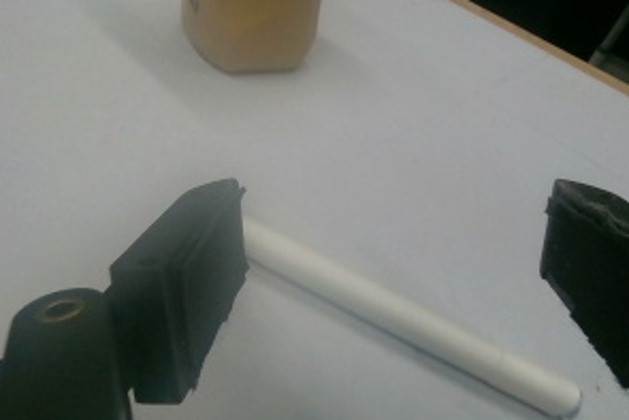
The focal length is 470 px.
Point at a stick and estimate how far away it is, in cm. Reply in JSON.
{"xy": [408, 318], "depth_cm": 15.5}
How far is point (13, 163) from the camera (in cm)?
17.2
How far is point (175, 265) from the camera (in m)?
0.068
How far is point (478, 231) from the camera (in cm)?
21.5
